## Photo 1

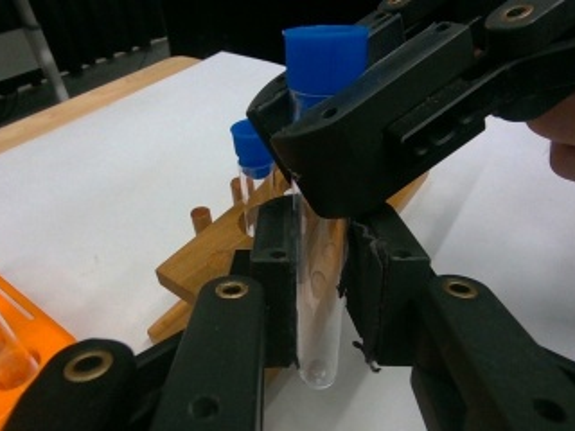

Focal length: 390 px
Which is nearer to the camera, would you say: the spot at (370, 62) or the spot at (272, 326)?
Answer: Should be the spot at (272, 326).
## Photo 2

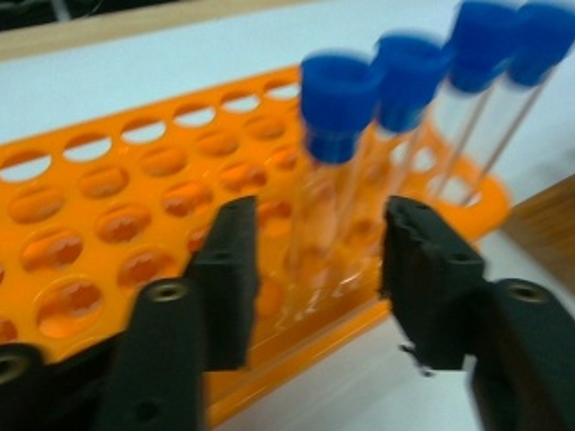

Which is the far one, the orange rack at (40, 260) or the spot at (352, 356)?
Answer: That would be the spot at (352, 356).
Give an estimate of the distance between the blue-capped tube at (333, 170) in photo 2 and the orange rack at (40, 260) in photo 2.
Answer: roughly 0.099 m
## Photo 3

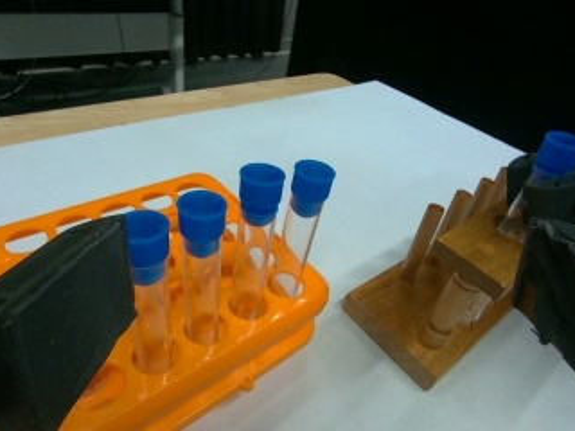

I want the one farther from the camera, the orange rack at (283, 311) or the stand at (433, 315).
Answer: Probably the stand.
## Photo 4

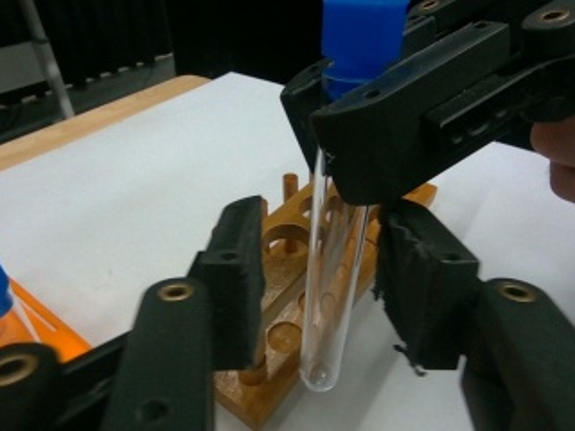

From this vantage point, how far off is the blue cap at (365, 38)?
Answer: Estimated at 0.079 m.
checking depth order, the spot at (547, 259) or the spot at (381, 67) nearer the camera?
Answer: The spot at (381, 67) is nearer.
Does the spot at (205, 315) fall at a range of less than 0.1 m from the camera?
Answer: yes
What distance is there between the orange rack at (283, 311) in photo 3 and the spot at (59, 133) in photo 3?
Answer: Close to 0.337 m.
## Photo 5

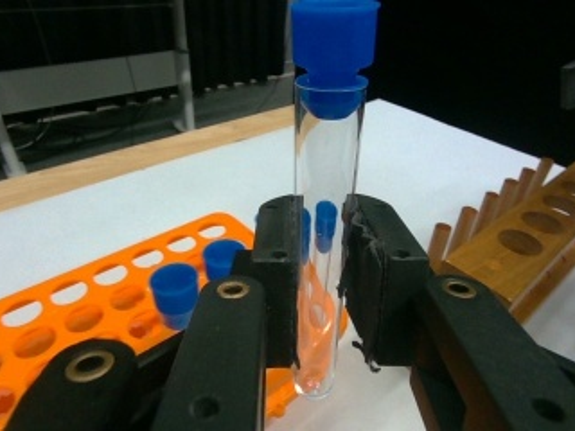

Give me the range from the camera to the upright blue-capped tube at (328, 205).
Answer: Estimated at 0.076 m.
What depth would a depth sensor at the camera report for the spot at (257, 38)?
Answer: About 2.438 m from the camera.
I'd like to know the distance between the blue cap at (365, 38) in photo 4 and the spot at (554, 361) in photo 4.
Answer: About 0.065 m.
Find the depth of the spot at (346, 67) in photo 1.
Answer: Roughly 0.065 m from the viewpoint.
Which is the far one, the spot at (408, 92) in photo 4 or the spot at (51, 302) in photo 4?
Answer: The spot at (51, 302) in photo 4 is more distant.
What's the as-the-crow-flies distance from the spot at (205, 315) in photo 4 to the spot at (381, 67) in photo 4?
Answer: It comes to 0.061 m.
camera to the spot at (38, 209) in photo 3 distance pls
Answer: The camera is 0.274 m from the spot at (38, 209) in photo 3.
